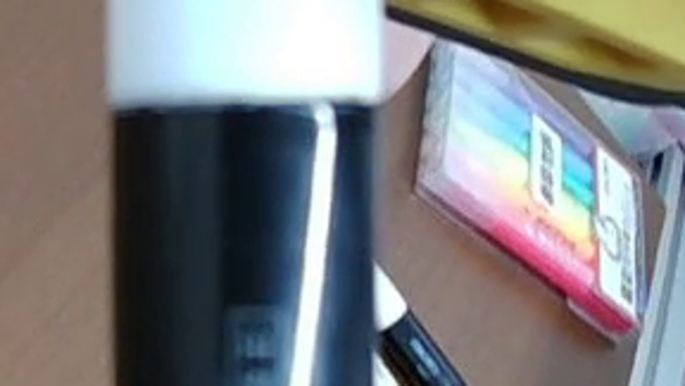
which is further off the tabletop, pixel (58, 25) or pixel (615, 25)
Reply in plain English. Pixel (615, 25) is higher.
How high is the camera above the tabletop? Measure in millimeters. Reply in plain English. It's 227 millimeters up.
